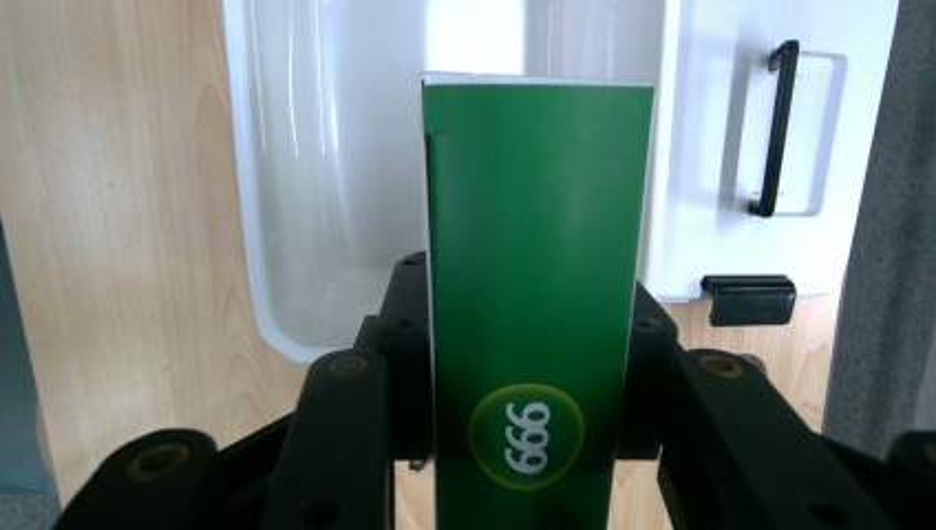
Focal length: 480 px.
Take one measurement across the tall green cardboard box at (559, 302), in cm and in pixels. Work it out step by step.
True span ~ 2.9 cm
Edges: (431, 302), (632, 302)
Apparent span = 632 - 431 = 201 px
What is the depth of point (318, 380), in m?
0.069
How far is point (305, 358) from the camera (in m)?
0.202
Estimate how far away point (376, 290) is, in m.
0.320
